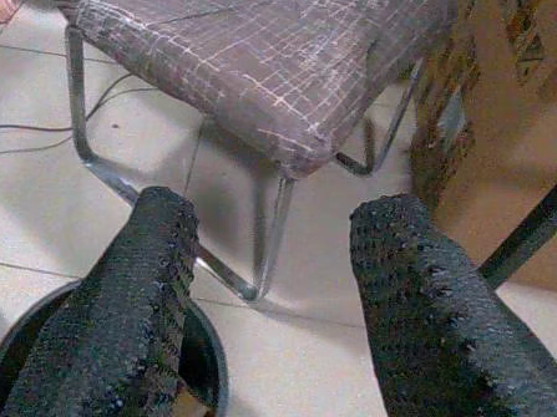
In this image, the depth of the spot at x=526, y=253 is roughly 57.2 centimeters.
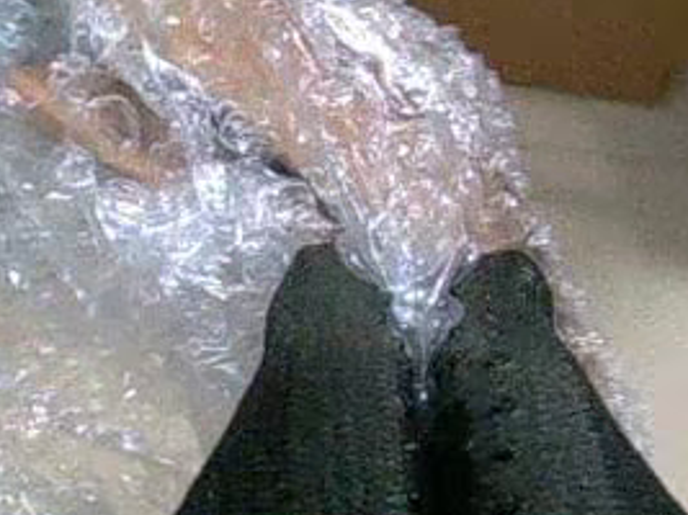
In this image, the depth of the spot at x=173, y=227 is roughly 11.2 centimeters.
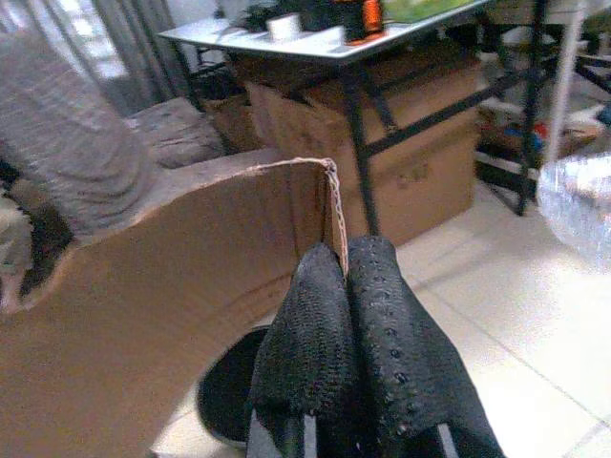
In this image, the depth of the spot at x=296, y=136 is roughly 124.0 centimeters.
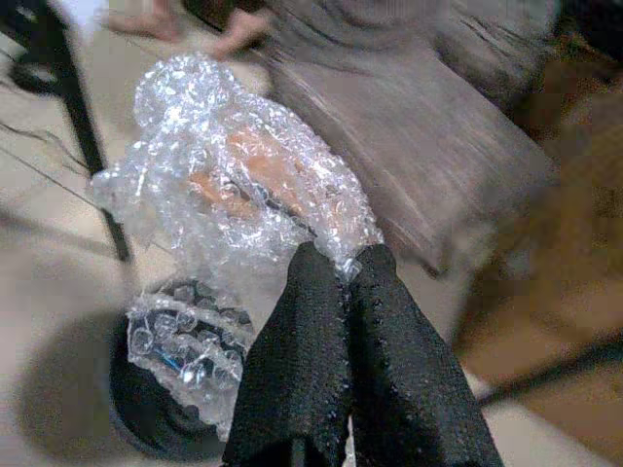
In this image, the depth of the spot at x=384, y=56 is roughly 77.8 centimeters.
